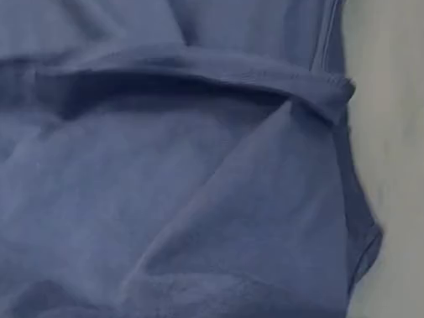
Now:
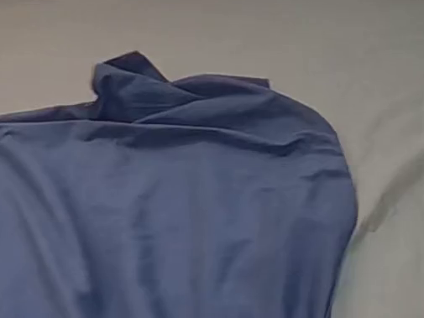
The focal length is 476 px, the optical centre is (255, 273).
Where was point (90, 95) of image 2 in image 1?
out of view
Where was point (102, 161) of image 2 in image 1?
out of view
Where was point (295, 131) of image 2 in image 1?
out of view
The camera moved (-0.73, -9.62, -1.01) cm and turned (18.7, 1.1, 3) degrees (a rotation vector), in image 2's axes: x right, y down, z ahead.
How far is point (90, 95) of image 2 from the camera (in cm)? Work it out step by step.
Match in image 1: out of view, so can't triangulate
Estimated depth ≈ 49.9 cm
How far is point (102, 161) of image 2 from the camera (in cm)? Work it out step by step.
Match in image 1: out of view, so can't triangulate
Estimated depth ≈ 41.0 cm
